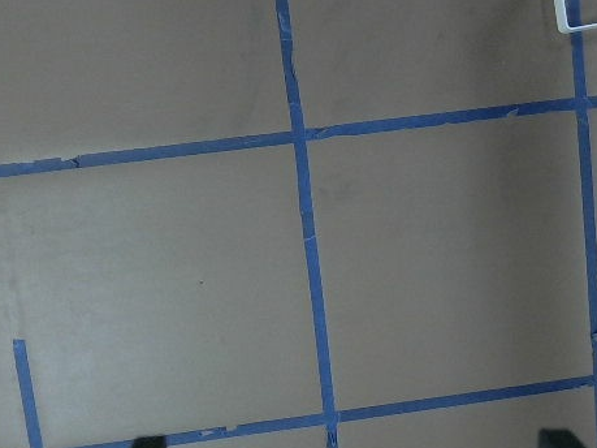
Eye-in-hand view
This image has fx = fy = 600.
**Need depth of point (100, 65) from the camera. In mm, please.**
480 millimetres

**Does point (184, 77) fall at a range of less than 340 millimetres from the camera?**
no

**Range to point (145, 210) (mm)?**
492 millimetres

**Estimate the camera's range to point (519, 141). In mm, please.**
504 millimetres

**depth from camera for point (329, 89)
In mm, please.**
491 millimetres

